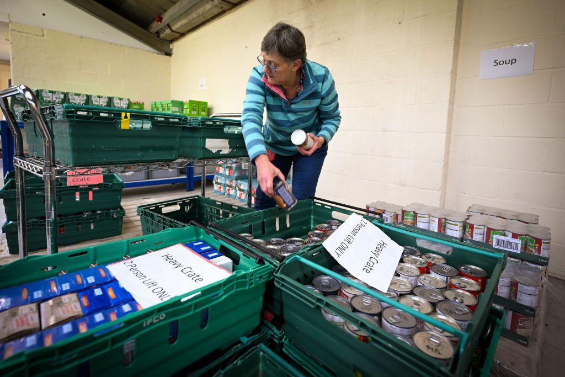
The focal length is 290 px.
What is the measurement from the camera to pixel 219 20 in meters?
4.44

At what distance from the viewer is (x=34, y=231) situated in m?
2.09

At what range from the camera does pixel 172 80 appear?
227 inches

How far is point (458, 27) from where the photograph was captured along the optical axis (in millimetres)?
2188

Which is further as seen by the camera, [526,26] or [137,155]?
[526,26]

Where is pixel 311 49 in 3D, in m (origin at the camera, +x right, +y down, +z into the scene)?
(0.31, -1.50, 3.17)

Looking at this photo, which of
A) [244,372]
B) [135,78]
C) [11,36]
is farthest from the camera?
[135,78]

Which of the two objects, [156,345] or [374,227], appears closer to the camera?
[156,345]

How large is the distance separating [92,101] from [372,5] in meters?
3.65

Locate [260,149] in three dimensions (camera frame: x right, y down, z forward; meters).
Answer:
(-0.09, -0.16, 1.21)

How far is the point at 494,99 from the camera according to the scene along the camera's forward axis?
2109mm

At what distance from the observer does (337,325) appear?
2.10 ft

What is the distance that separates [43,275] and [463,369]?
932 mm

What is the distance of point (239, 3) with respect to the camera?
4.02 meters

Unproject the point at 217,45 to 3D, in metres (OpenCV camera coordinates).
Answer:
(-0.99, -2.19, 4.50)

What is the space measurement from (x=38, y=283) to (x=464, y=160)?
258cm

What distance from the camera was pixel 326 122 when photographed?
157 cm

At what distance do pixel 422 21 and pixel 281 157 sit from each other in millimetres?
1695

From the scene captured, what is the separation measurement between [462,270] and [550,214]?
1.61 m

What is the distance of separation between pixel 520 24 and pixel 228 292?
8.34ft

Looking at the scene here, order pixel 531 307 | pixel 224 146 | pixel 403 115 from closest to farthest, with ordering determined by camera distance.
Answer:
pixel 531 307 < pixel 224 146 < pixel 403 115

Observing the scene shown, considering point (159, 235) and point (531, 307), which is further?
point (531, 307)

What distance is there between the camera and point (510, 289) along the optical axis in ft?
4.25
